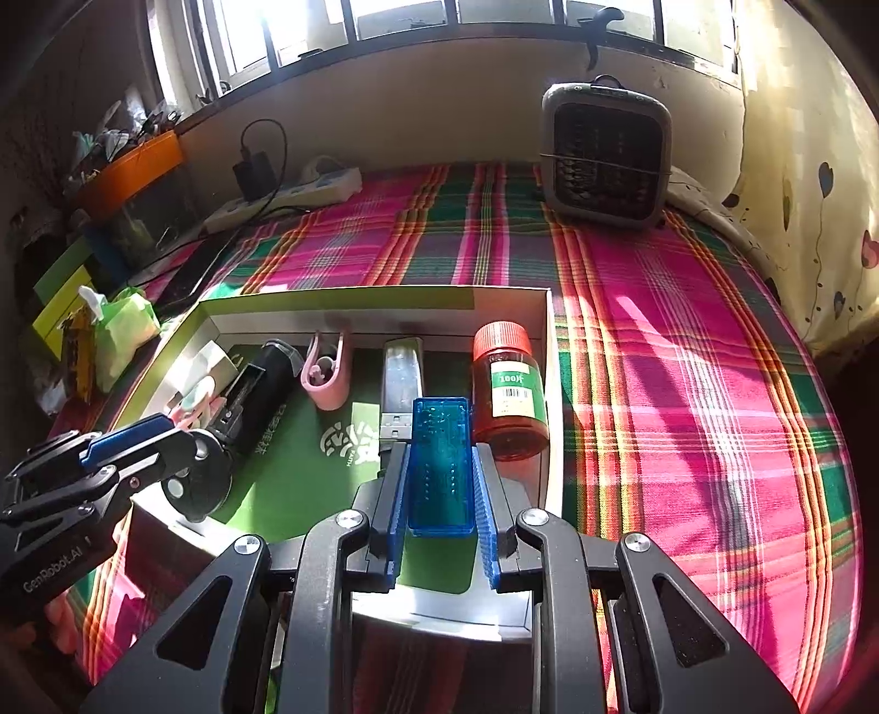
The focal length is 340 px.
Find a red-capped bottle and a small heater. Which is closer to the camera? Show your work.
Red-capped bottle: pixel (508, 385), depth ≈ 12.5 cm
Small heater: pixel (605, 150), depth ≈ 21.0 cm
Compare the depths: 12.5 < 21.0
Closer: red-capped bottle
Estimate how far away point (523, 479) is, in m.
0.131
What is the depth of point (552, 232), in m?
0.260
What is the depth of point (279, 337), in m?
0.208
